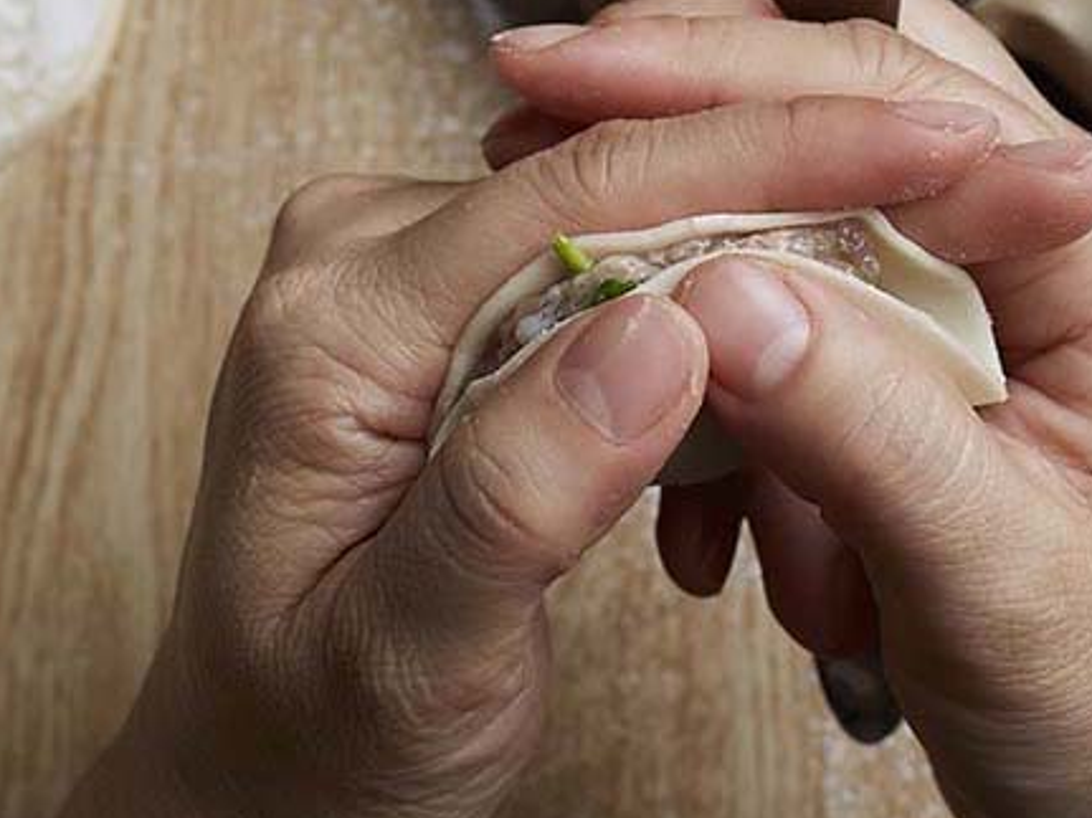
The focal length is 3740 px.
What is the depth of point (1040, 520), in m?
0.52
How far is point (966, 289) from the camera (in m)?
0.55
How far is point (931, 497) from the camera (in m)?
0.51
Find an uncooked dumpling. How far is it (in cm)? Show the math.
Location: (687, 246)
Edge pixels: (469, 322), (976, 292)
Apparent span = √((976 - 469)² + (322 - 292)²) = 508 px
Real span ≈ 7.3 cm
Distance = focal length · real span / apparent span = 3740 · 7.3 / 508 = 53.7 cm
